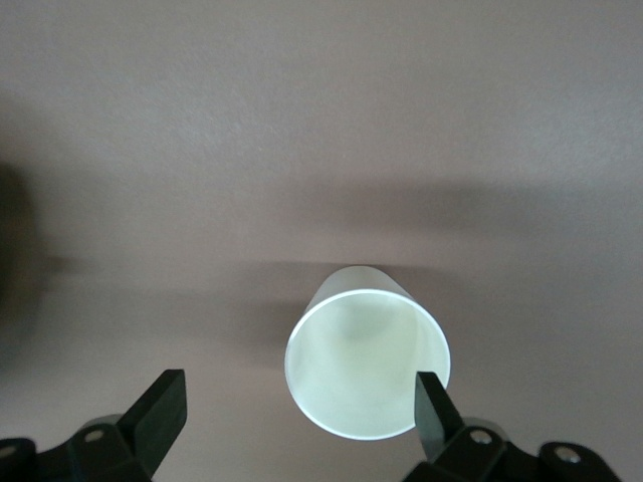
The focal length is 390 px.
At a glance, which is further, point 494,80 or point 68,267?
point 68,267

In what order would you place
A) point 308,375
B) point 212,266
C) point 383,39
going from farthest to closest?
1. point 212,266
2. point 383,39
3. point 308,375

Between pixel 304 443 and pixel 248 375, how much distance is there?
0.068m

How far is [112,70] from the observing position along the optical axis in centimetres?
23.7

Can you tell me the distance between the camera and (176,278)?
0.263m

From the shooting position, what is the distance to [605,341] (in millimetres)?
264

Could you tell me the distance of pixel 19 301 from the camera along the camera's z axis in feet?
0.885

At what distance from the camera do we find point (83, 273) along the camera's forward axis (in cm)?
26.4

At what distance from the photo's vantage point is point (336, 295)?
6.96 inches

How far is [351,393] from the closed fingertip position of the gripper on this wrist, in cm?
5.6

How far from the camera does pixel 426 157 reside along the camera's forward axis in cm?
24.2

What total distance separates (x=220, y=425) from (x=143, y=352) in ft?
0.255

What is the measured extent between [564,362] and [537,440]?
64 millimetres

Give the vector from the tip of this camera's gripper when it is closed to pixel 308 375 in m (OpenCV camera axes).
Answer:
(0.002, 0.006, 0.040)

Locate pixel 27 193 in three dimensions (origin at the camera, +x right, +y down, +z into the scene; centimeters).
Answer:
(-19.5, -3.4, 25.4)

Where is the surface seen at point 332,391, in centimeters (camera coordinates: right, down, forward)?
(0.4, 7.8, 20.8)

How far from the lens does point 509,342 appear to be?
0.874 ft

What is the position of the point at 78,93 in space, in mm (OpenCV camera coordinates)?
(-153, -94, 240)

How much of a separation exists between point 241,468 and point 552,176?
0.986 ft

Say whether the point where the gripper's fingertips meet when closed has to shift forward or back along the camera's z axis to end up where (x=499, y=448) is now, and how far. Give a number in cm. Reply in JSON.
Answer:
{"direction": "back", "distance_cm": 6.3}

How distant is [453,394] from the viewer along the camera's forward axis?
0.905 feet

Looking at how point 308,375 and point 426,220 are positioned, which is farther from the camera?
point 426,220

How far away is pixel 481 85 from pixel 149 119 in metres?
0.205

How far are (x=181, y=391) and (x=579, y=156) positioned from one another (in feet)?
0.843

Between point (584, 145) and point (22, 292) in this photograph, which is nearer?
point (584, 145)

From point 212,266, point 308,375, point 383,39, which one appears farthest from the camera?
point 212,266

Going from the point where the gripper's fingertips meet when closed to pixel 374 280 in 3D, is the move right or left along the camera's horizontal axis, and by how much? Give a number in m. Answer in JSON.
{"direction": "right", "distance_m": 0.036}
